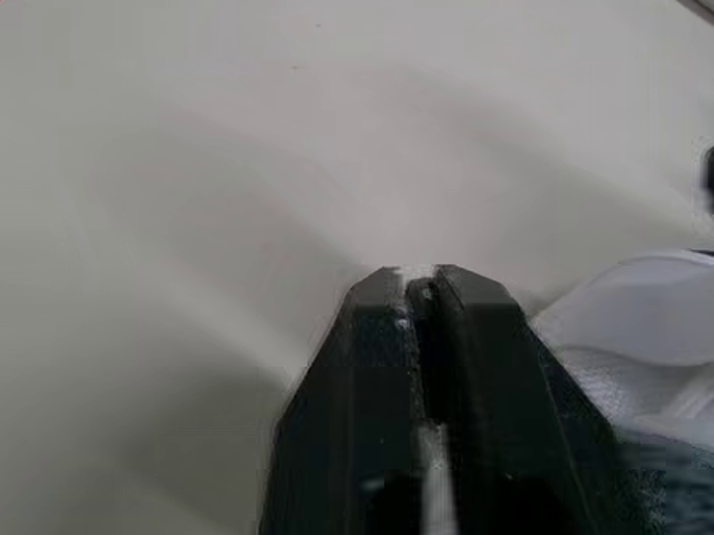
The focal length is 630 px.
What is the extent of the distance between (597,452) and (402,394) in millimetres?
20

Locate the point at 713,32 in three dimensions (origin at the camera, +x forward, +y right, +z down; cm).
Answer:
(26.9, 15.5, -10.2)

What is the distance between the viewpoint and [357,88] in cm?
17.7

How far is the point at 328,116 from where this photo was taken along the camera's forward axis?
169 millimetres

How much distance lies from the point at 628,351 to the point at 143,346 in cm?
9.0

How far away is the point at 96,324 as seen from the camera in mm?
126

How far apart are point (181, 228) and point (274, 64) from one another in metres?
0.06

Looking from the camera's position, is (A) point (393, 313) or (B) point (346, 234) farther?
(B) point (346, 234)

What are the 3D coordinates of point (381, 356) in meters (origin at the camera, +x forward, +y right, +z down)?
(0.071, 0.003, 0.010)

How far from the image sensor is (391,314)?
77 millimetres

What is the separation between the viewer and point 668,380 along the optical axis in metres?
0.10

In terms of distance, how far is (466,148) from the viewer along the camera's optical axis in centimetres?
18.0

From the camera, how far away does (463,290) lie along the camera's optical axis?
84mm

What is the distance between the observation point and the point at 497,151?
0.18 metres

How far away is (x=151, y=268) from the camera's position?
13.4cm

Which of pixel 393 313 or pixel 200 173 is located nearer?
pixel 393 313

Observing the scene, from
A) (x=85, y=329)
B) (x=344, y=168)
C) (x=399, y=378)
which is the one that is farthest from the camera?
(x=344, y=168)

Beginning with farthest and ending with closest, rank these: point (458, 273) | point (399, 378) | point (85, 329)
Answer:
point (85, 329), point (458, 273), point (399, 378)

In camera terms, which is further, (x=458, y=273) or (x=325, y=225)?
(x=325, y=225)

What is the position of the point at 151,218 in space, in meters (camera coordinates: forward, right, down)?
(0.139, -0.045, -0.011)

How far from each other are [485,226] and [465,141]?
0.03 meters

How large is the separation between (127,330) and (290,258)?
0.04 metres

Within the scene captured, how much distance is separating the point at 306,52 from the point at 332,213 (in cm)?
5.3
